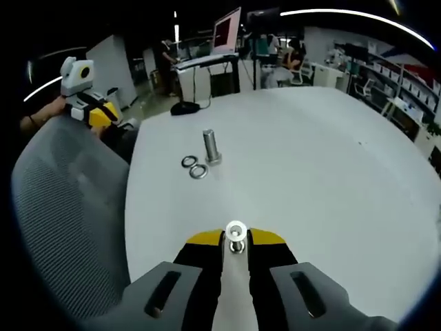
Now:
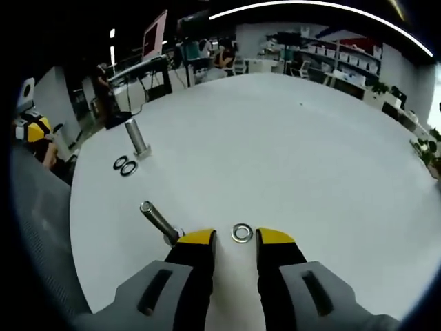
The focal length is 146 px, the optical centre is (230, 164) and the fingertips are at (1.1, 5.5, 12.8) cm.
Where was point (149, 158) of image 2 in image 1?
[220, 166]
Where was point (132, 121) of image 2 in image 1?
[211, 133]
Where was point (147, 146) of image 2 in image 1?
[219, 155]
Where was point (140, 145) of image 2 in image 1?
[213, 154]
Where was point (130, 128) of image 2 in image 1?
[207, 139]
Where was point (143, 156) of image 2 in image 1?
[214, 164]
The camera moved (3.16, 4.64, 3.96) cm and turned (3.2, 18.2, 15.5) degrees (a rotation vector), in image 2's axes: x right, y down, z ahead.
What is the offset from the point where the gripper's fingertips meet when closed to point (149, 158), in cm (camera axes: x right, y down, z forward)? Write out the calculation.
Match in image 1: (220, 166)
Lens distortion: too large to triangulate
Depth by eye: about 21.1 cm
Right of the camera: about -13.2 cm
Down from the camera: about -1.0 cm
Offset = (right, down, depth) - fingertips = (-13.2, -1.0, 21.1) - (1.1, 5.5, 12.8) = (-14.3, -6.5, 8.3) cm
Would the fingertips close on that exact spot? no
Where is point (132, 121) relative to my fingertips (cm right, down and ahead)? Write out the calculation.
Match in image 1: (211, 133)
Lens distortion: too large to triangulate
Depth by eye: about 17.5 cm
Right of the camera: about -14.7 cm
Down from the camera: about -6.5 cm
Offset = (right, down, depth) - fingertips = (-14.7, -6.5, 17.5) - (1.1, 5.5, 12.8) = (-15.8, -12.0, 4.7) cm
Would the fingertips close on that exact spot? no
